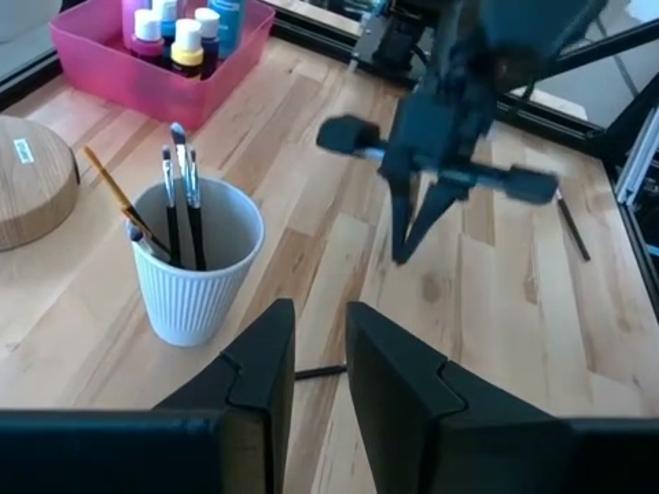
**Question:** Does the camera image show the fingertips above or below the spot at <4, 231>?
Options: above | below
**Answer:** below

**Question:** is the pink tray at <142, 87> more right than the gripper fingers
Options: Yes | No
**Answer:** No

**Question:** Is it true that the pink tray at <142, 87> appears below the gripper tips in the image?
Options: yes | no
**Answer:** no

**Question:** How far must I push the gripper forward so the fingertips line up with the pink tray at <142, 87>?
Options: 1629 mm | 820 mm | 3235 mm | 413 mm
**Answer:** 413 mm

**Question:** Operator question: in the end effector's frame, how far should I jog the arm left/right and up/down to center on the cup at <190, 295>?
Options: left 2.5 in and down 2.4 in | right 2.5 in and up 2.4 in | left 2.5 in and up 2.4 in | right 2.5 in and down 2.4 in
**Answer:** left 2.5 in and down 2.4 in

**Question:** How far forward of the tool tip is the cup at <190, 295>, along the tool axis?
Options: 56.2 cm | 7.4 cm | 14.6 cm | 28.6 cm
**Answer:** 14.6 cm

